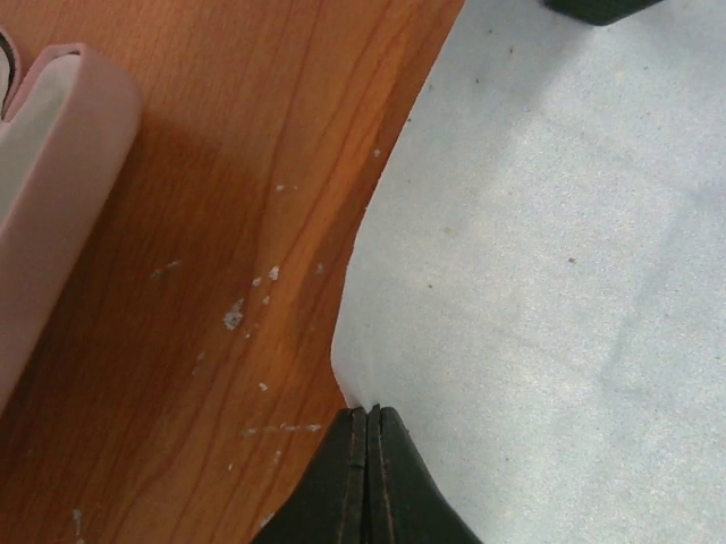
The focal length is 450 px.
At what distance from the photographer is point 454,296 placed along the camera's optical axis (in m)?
0.11

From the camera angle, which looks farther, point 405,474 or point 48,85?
point 48,85

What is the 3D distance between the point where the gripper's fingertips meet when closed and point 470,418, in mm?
28

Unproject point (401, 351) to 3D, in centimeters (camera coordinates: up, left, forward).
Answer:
(-2.0, -1.1, 11.2)

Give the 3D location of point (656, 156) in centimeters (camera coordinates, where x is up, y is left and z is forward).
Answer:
(2.8, -7.1, 10.5)

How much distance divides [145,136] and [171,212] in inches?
1.02

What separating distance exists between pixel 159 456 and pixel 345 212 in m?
0.09

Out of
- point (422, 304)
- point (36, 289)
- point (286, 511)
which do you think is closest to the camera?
point (286, 511)

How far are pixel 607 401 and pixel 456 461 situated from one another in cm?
3.8

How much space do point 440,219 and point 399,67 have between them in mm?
45

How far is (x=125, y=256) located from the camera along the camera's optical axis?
0.13 m

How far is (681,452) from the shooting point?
0.10 m

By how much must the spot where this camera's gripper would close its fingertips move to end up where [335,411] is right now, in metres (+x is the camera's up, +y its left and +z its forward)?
(-0.002, 0.008, 0.022)

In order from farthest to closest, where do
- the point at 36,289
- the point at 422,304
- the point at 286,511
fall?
the point at 422,304
the point at 36,289
the point at 286,511

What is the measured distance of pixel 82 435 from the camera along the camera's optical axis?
5.08 inches

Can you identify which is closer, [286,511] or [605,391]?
[286,511]

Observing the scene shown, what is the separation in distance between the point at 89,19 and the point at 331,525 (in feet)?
0.54

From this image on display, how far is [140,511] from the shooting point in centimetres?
12.4

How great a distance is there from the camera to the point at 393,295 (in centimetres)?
11.5

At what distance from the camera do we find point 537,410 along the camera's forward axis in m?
0.10

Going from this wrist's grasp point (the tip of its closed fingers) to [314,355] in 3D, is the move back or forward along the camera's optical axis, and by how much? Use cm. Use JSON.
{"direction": "forward", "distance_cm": 2.4}

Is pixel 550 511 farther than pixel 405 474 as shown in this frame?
Yes

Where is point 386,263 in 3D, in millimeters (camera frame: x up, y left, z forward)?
(3, -7, 116)

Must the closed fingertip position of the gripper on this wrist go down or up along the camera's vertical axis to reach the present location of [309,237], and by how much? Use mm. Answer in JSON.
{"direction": "up", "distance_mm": 45}

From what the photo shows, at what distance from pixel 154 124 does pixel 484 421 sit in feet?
0.41

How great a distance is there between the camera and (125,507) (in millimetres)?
125

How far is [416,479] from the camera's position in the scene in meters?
0.06
